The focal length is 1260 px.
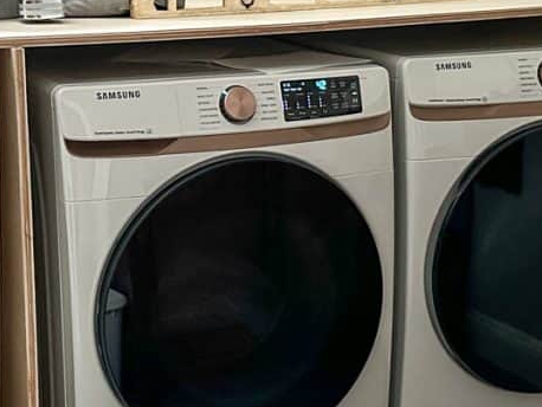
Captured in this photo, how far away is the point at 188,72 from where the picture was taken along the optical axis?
2069 mm

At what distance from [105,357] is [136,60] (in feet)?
1.72

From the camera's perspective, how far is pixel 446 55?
7.26ft

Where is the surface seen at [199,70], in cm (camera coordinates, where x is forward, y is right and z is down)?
(210, -12, -22)

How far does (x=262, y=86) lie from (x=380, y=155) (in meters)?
0.25

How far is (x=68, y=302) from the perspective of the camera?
77.4 inches

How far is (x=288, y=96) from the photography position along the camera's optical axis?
2.06m

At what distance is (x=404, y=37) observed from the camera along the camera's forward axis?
8.18 ft

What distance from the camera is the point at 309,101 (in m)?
2.07

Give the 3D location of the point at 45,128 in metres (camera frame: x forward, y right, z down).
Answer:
(1.96, -0.35, -0.12)

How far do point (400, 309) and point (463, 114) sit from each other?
1.19ft

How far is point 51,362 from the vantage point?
2073 millimetres

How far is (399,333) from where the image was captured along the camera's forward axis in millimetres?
2258

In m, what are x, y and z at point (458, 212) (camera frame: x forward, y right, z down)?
(2.22, 0.33, 0.02)

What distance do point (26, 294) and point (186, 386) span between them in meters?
0.31

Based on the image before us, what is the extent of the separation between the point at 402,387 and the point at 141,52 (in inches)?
30.2

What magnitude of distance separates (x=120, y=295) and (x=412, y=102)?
60 cm

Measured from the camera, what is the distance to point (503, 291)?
2286mm
